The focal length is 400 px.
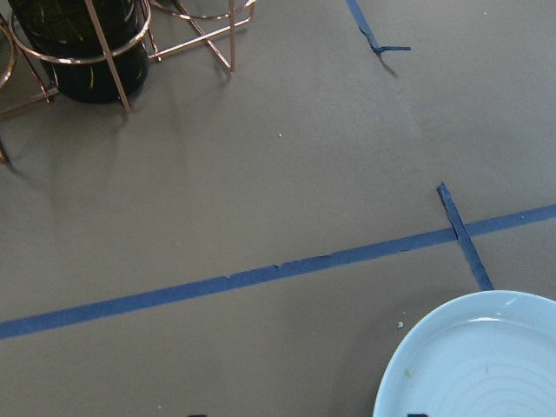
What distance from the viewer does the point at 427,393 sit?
231 mm

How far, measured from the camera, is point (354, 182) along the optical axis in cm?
29.5

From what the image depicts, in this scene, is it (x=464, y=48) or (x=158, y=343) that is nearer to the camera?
(x=158, y=343)

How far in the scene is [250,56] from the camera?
338mm

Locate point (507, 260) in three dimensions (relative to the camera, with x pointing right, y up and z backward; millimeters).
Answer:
(160, -34, -282)

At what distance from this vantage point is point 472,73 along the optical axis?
14.22 inches

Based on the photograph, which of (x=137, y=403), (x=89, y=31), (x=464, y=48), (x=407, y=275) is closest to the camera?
(x=137, y=403)

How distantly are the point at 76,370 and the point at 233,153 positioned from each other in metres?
0.17

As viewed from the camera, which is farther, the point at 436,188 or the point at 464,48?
the point at 464,48

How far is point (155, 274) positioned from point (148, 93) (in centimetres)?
14.4

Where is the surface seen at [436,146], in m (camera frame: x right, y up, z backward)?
(0.125, 0.051, -0.319)

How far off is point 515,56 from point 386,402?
0.34 meters

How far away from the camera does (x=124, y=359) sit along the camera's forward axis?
8.91 inches

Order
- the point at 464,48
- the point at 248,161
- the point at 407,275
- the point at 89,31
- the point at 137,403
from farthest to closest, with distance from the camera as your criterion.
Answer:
the point at 464,48, the point at 248,161, the point at 407,275, the point at 89,31, the point at 137,403

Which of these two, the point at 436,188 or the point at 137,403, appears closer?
the point at 137,403

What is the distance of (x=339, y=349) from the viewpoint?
24.2 centimetres

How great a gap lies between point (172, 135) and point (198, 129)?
19 millimetres

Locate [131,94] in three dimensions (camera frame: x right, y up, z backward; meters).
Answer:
(-0.109, 0.087, -0.301)

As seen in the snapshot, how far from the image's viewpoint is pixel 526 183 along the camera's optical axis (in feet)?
1.03

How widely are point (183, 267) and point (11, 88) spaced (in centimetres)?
18.9

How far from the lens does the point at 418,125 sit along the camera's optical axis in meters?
0.33

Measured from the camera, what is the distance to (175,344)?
0.23 m

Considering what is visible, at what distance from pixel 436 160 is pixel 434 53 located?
0.12 metres
